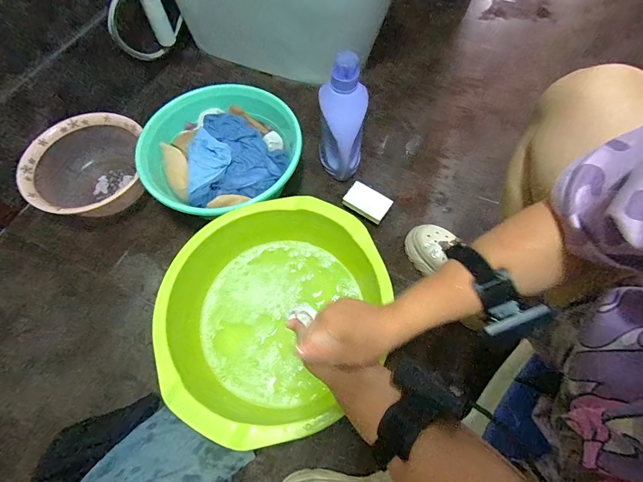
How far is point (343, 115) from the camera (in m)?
0.72
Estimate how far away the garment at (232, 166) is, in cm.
82.6
